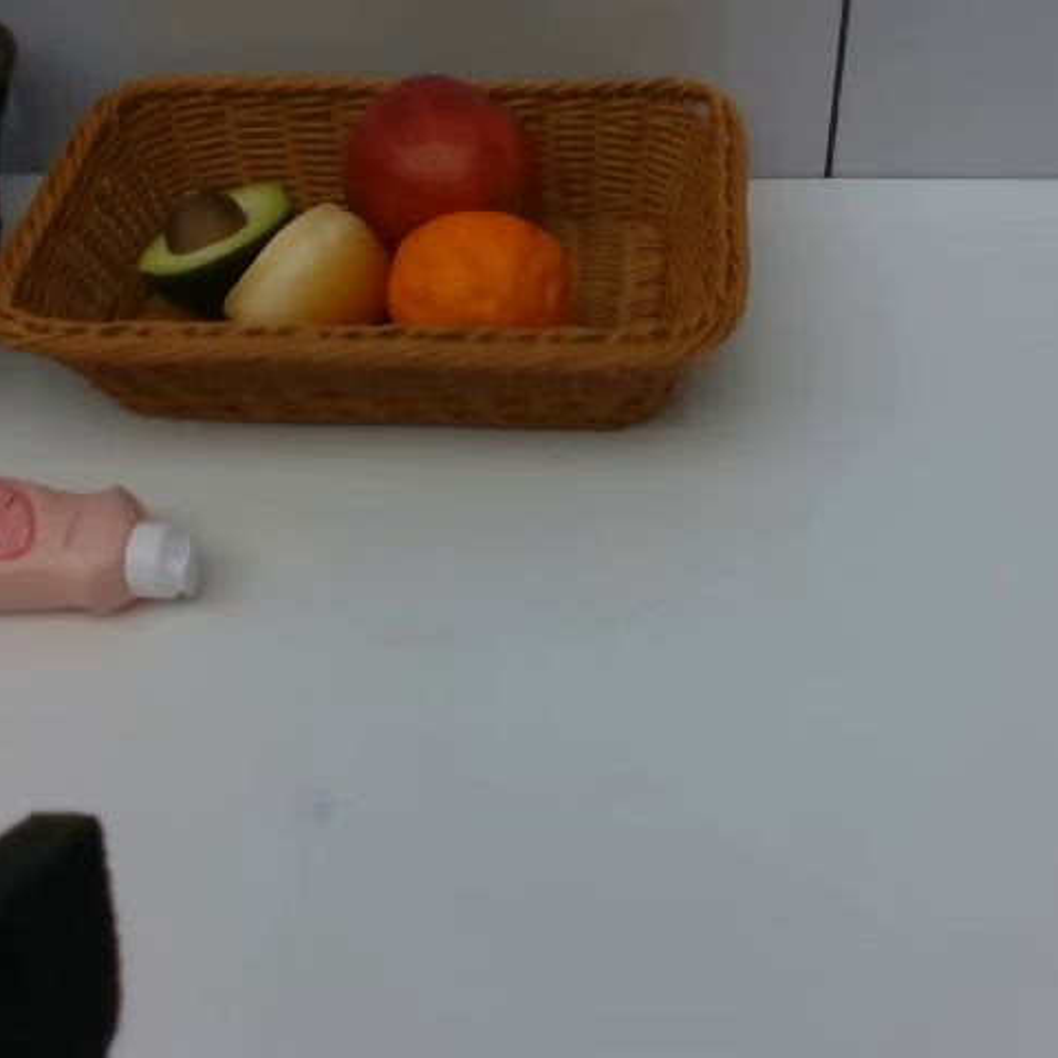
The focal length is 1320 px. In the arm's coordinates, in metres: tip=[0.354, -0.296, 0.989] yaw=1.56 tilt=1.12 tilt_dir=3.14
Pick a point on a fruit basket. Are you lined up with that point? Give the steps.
Fruit basket: at (364, 366)
Spot straight below the gripper: below the image
Offset right in the image ≈ -0.089 m
Offset up in the image ≈ 0.317 m
Image right, in the arm's axes = (cos(yaw), sin(yaw)) = (cos(1.56), sin(1.56)) = (0.011, 1.000)
Image up, in the arm's axes = (-sin(yaw), cos(yaw)) = (-1.000, 0.011)
Move = offset right × image right + offset up × image up = -0.089 × (0.011, 1.000) + 0.317 × (-1.000, 0.011) = (-0.318, -0.086) m
Target = tip + move = (0.354, -0.296) + (-0.318, -0.086) = (0.036, -0.382) m
Length of the move = √((-0.318)² + (-0.086)²) = 0.329 m
Lined up (within 0.02 m)? 0.329 ≥ 0.02, so no
